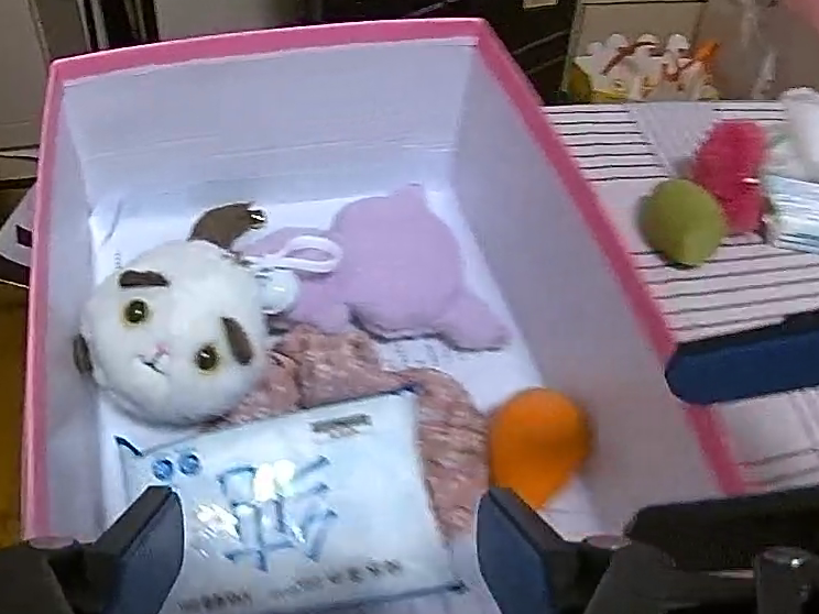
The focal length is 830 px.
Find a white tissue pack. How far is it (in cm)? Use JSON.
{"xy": [297, 514], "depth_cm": 29.5}
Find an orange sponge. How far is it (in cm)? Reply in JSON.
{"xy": [538, 442], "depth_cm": 31.2}
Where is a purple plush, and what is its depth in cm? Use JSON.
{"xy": [407, 278], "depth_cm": 36.7}
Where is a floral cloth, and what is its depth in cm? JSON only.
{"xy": [449, 442], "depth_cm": 32.1}
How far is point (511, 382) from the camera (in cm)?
36.2
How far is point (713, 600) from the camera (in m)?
0.090
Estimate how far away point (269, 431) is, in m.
0.305
